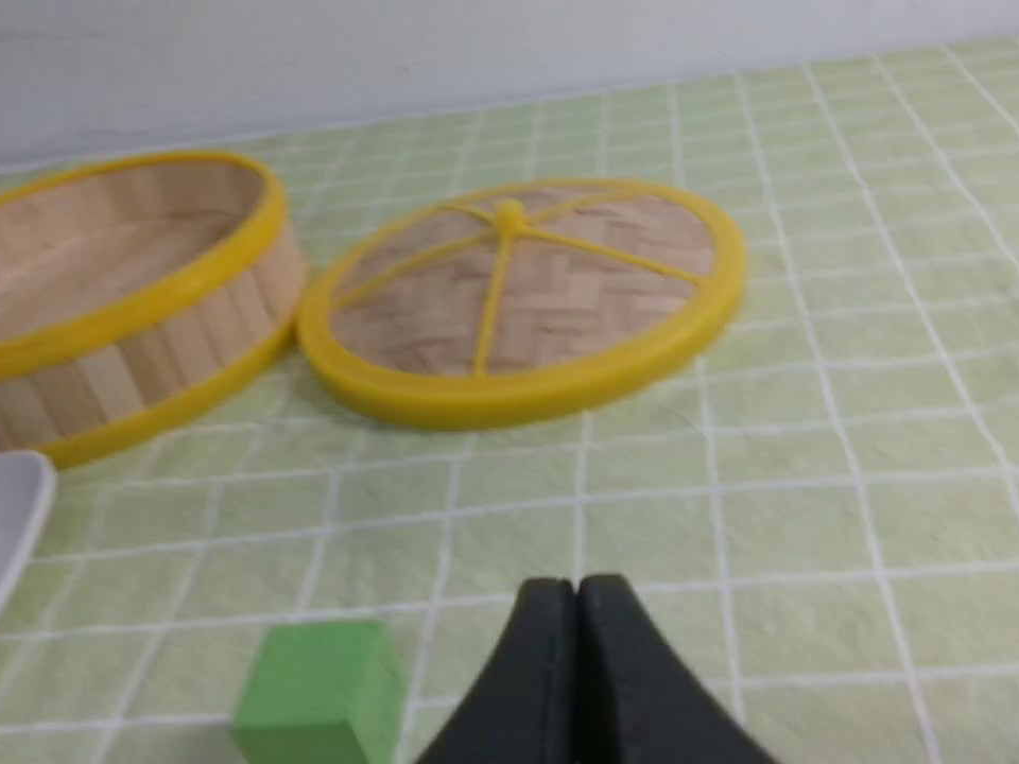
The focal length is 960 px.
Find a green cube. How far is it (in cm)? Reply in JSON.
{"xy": [323, 701], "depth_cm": 25.8}
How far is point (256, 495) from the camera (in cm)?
39.8
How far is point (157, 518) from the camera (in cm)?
39.6
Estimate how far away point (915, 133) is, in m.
0.606
